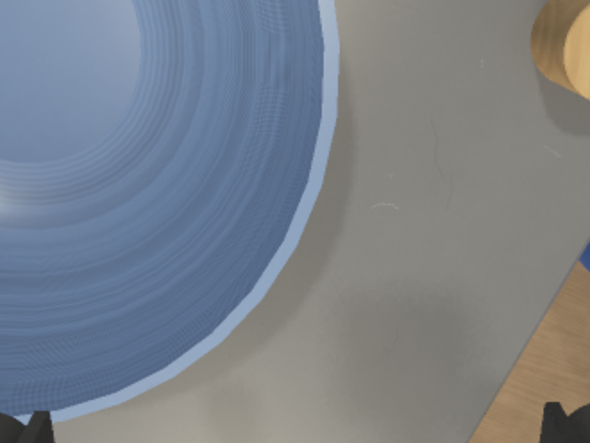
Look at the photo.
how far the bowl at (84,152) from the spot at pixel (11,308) Around 46 millimeters
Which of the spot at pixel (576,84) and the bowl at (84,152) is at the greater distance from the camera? The bowl at (84,152)
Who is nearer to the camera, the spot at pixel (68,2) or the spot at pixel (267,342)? The spot at pixel (68,2)
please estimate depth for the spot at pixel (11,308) Around 209 millimeters
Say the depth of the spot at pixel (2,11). Around 207 millimeters
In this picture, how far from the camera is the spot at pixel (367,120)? Around 219 millimeters
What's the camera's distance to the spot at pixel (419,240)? Around 231 millimeters
